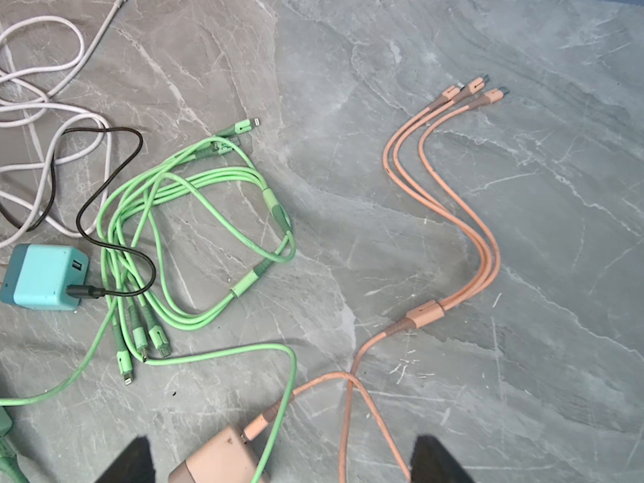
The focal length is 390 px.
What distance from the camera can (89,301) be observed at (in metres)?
0.274

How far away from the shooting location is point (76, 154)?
311mm

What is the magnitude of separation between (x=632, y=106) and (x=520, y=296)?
192 mm

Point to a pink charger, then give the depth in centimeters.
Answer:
[218,482], 21.9 centimeters

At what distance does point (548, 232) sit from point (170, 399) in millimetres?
293

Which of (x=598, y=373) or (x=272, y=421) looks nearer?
(x=272, y=421)

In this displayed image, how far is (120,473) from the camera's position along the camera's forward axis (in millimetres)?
77

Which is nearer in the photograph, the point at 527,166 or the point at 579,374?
the point at 579,374

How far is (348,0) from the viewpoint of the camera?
38.3cm

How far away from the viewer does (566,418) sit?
0.266m

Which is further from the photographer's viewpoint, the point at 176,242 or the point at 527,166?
the point at 527,166

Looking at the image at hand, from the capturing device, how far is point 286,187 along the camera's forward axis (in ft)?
1.023

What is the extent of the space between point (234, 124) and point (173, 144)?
0.182 feet

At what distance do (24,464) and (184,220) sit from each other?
18.4 centimetres

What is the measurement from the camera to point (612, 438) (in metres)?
0.264

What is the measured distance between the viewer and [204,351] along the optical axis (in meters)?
0.268

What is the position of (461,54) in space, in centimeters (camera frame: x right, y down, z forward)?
(12.3, -15.8, 36.3)

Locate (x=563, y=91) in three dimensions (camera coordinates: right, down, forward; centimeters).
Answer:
(20.3, -12.0, 35.3)
